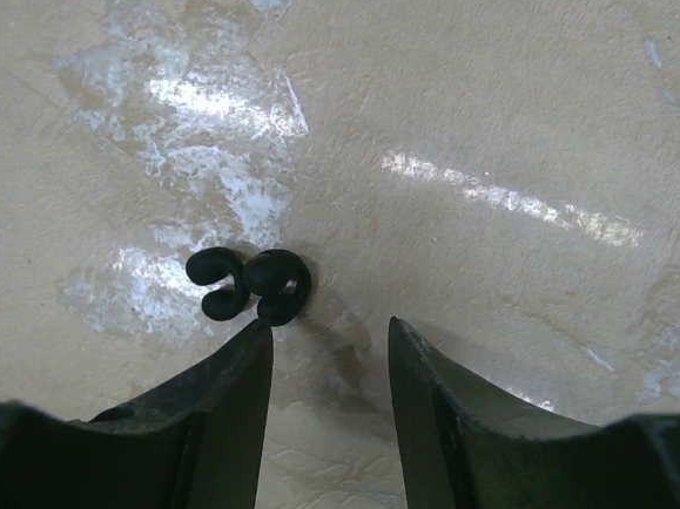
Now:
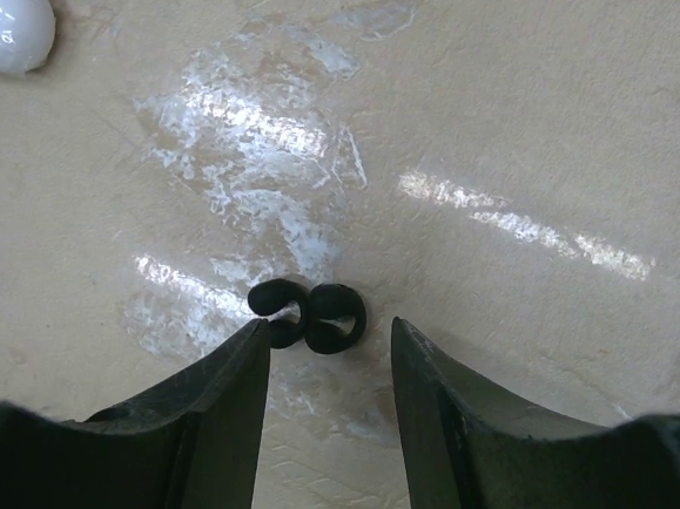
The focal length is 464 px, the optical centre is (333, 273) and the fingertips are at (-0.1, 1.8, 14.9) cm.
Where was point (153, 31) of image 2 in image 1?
out of view
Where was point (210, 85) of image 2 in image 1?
[134, 35]
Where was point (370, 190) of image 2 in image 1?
[312, 137]
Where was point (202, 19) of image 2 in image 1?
out of view
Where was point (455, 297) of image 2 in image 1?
[410, 246]
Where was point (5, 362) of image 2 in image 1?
out of view
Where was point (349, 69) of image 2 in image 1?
[280, 6]
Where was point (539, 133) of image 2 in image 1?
[488, 60]
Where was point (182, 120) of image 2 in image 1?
[107, 76]
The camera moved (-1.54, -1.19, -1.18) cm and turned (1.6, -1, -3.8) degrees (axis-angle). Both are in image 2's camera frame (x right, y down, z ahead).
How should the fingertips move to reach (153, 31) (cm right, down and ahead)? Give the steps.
In image 1: out of view, so can't triangulate
Estimated depth ~ 18.3 cm
Right of the camera ~ -7.2 cm
Down from the camera ~ -9.7 cm
From the fingertips = (right, down, depth) - fingertips = (-7.2, -9.7, 18.3) - (-0.1, 1.8, 14.9) = (-7.1, -11.5, 3.4) cm
Would closing now pinch that exact spot? no
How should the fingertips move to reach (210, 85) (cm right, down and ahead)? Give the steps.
In image 1: (134, 35)
Lens distortion: small
With the camera's turn undone = (134, 35) rotated by (-1.6, 1, 3.8) degrees = (162, 41)
Shift in x = 162 - 210 = -48 px
Pixels from centre = 162 - 333 = -171 px
Depth = (focal length * move right - pixels from centre * move ahead) / shift = (464 * (-1.54) - (-171) * (-1.18)) / (-48) = (-714.56 - 201.78) / (-48) = -916.34 / (-48) = 19.1 cm
Right of the camera = (x - centre x) * depth / focal length = (210 - 333) * 19.1 / 464 = -5.1 cm
Down from the camera = (y - centre y) * depth / focal length = (85 - 273) * 19.1 / 464 = -7.7 cm
From the fingertips = (right, down, depth) - fingertips = (-5.1, -7.7, 19.1) - (-0.1, 1.8, 14.9) = (-5.0, -9.5, 4.2) cm
Would closing now pinch that exact spot? no
